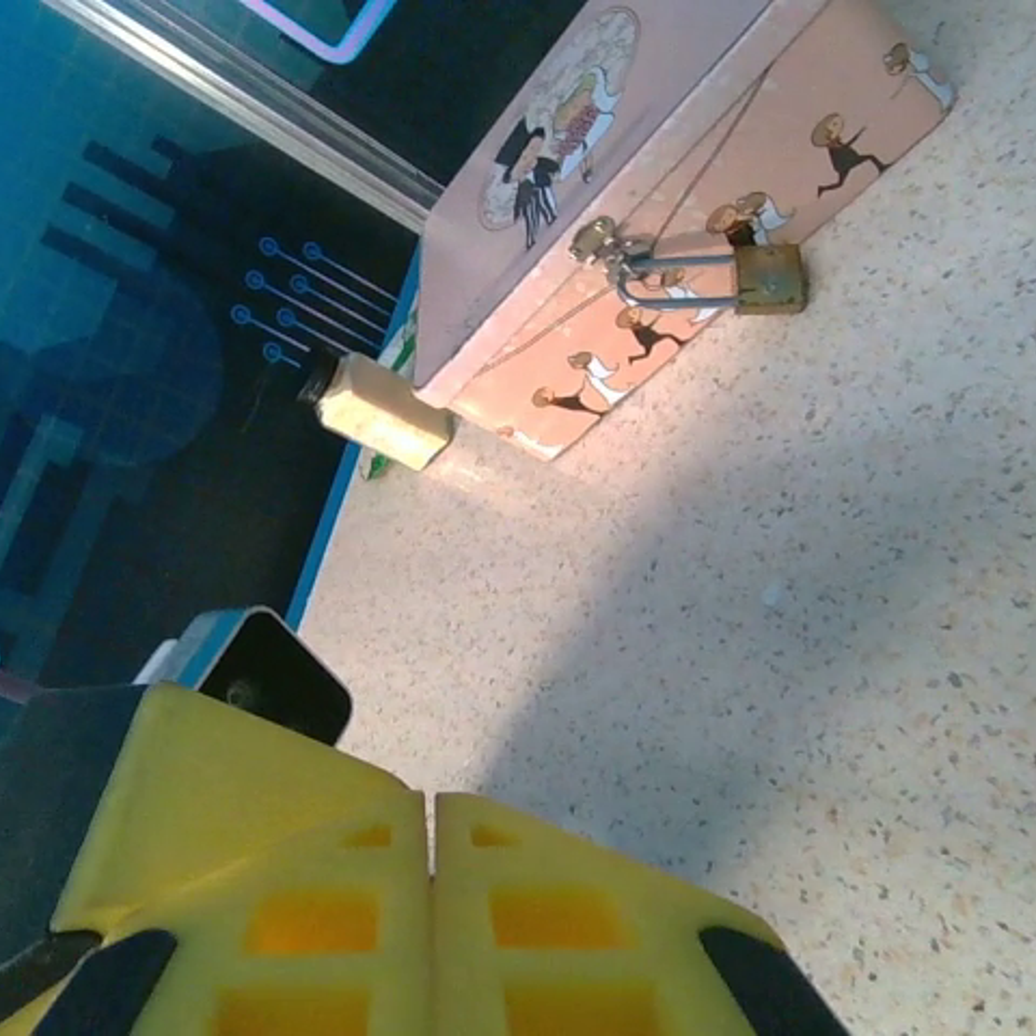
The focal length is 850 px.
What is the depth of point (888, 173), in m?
0.328
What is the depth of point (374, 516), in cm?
64.6
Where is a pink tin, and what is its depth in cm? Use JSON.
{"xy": [717, 124], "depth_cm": 31.4}
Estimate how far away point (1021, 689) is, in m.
0.216
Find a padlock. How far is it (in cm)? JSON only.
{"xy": [771, 279], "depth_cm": 33.6}
